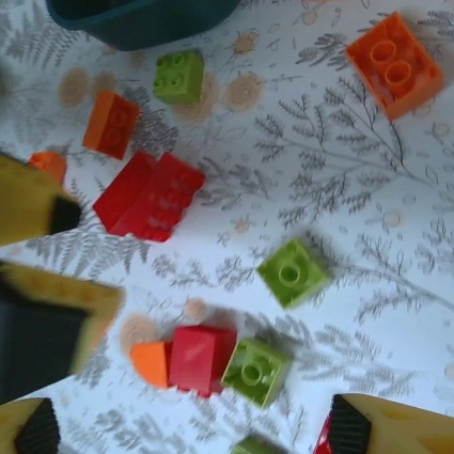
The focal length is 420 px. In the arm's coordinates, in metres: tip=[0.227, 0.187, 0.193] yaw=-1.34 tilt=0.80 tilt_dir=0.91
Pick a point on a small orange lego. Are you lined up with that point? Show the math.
Small orange lego: at (389, 58)
Where the gripper would land if lowered straight down: (359, 352)
Offset right in the image ≈ 0.034 m
Offset up in the image ≈ 0.162 m
Image right, in the arm's axes = (cos(yaw), sin(yaw)) = (cos(-1.34), sin(-1.34)) = (0.229, -0.973)
Image up, in the arm's axes = (-sin(yaw), cos(yaw)) = (0.973, 0.229)
Move = offset right × image right + offset up × image up = 0.034 × (0.229, -0.973) + 0.162 × (0.973, 0.229) = (0.165, 0.004) m
New position = tip + move = (0.227, 0.187) + (0.165, 0.004) = (0.392, 0.191) m
Distance to move = √(0.165² + 0.004²) = 0.165 m
Lined up (within 0.02 m)? 0.165 ≥ 0.02, so no
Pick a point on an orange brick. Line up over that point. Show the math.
Orange brick: at (51, 162)
Where the gripper would land if lowered straight down: (359, 352)
Offset right in the image ≈ -0.252 m
Offset up in the image ≈ 0.167 m
Image right, in the arm's axes = (cos(yaw), sin(yaw)) = (cos(-1.34), sin(-1.34)) = (0.229, -0.973)
Image up, in the arm's axes = (-sin(yaw), cos(yaw)) = (0.973, 0.229)
Move = offset right × image right + offset up × image up = -0.252 × (0.229, -0.973) + 0.167 × (0.973, 0.229) = (0.105, 0.283) m
New position = tip + move = (0.227, 0.187) + (0.105, 0.283) = (0.332, 0.470) m
Distance to move = √(0.105² + 0.283²) = 0.302 m
Lined up before moving (within 0.02 m)? 0.302 ≥ 0.02, so no
